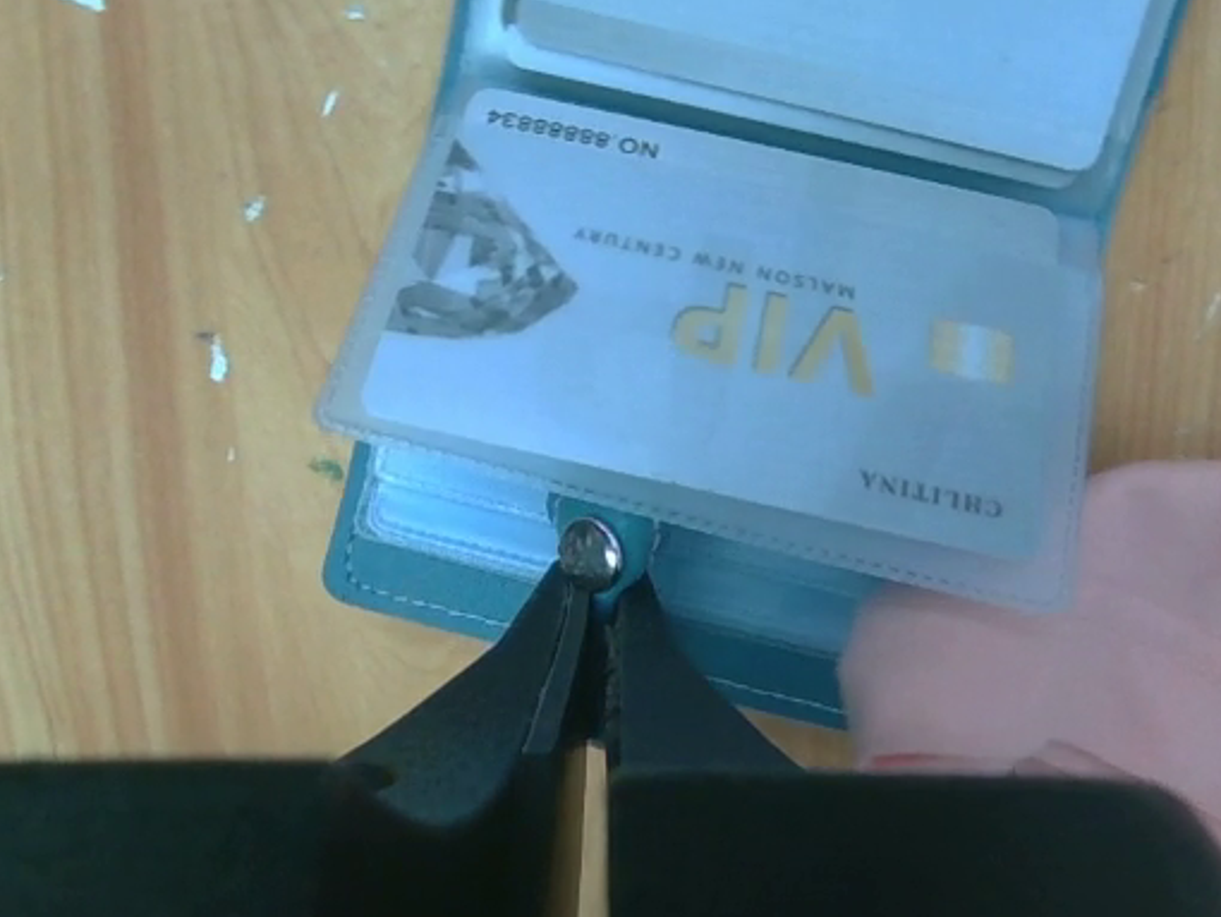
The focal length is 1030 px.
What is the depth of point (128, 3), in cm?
16.2
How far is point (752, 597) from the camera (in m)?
0.15
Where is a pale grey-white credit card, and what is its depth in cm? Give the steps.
Position in the image: (745, 322)
Edge pixels: (396, 256), (1049, 398)
Span in the image = √((1049 - 396)² + (398 - 256)²) = 668 px
Real span ≈ 8.8 cm
Distance = focal length × real span / span in the image = 1030 × 8.8 / 668 = 13.6 cm
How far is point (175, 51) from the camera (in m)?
0.16
